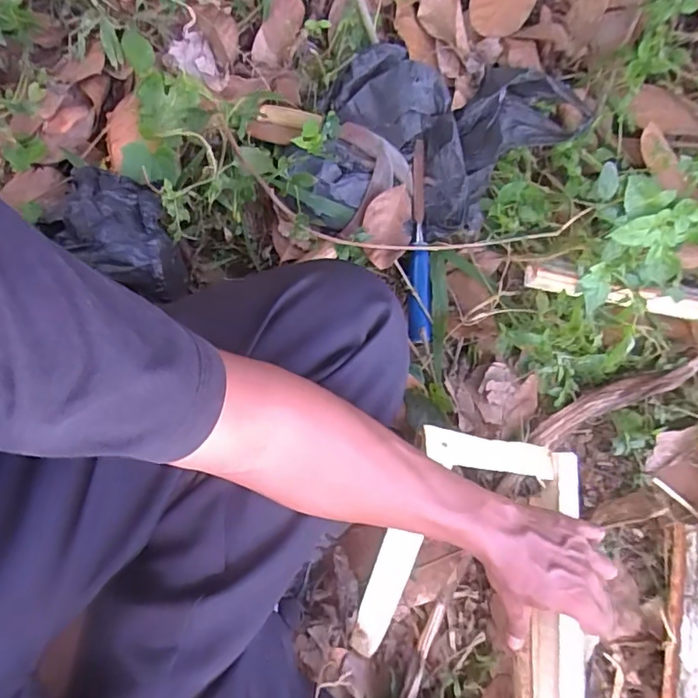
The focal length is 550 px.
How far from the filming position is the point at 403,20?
0.636m

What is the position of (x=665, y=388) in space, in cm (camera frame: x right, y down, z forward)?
(32.4, 4.0, 56.8)

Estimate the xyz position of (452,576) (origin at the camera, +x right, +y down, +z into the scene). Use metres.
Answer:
(0.098, 0.217, 0.529)

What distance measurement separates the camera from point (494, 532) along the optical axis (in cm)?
43.0

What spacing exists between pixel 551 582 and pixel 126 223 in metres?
0.463

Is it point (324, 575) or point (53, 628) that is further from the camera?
point (324, 575)

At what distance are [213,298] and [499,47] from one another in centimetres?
47.1

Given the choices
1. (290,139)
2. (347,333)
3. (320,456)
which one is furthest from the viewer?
(290,139)

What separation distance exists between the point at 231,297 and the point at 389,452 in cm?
15.9

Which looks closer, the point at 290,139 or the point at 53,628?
the point at 53,628

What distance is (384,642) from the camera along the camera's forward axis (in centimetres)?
52.2

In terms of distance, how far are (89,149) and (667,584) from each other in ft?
2.390

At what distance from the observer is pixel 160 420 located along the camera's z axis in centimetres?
26.4

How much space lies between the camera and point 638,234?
0.409 meters

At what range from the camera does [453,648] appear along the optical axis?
520mm

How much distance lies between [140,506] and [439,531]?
0.221 m

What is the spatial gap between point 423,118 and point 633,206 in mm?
264

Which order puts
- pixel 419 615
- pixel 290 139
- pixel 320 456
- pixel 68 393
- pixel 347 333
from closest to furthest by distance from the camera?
pixel 68 393, pixel 320 456, pixel 347 333, pixel 419 615, pixel 290 139

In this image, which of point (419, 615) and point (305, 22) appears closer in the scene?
point (419, 615)

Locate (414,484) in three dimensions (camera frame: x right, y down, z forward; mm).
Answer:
(45, 95, 386)

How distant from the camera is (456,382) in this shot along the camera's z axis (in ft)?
1.889

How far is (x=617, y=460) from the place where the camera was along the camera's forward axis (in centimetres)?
58.2

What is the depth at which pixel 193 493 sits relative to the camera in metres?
0.402
